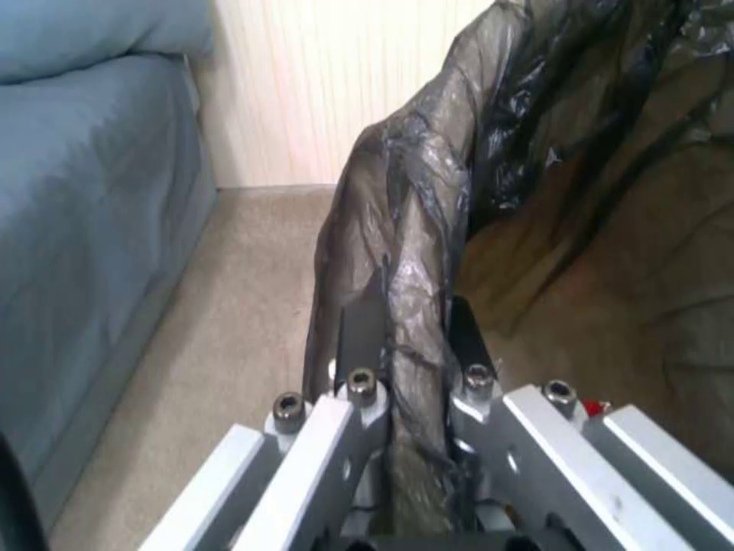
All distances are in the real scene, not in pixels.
Operator: What is the distance between the point at x=321, y=200 and the point at x=79, y=282, measured point to point? Roughly is fine. Spell it out.
Robot: Five hundred seventeen millimetres
Operator: What is the distance between the point at x=273, y=347 and the point at x=64, y=459, measured point to point? Roughly is fine. Spell it out.
Robot: Three hundred two millimetres
Operator: What is the distance between the point at x=217, y=354 and the point at x=86, y=182, measured point to point? Roughly is fine. Spell it out.
Robot: Two hundred seventy-eight millimetres
Operator: Tell me the distance between the camera and the point at x=79, y=282. Roughly is fine. Spell it out.
Robot: Four hundred seventy-seven millimetres
